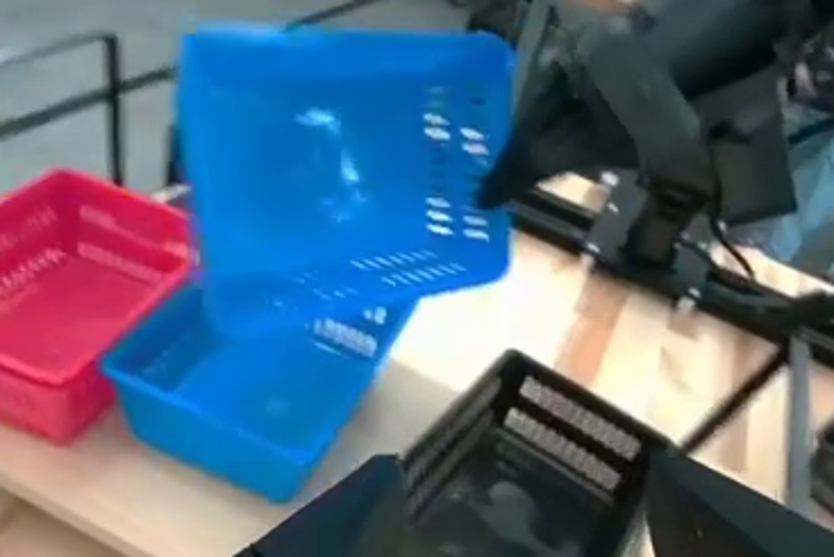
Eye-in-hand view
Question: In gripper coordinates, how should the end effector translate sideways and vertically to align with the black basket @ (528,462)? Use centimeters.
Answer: right by 3.2 centimeters and down by 15.8 centimeters

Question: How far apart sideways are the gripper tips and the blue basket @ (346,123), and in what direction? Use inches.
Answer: left by 2.3 inches

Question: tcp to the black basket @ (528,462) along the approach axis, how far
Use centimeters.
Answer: 30.7 centimeters

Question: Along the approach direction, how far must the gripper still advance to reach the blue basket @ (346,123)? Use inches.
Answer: 9.5 inches

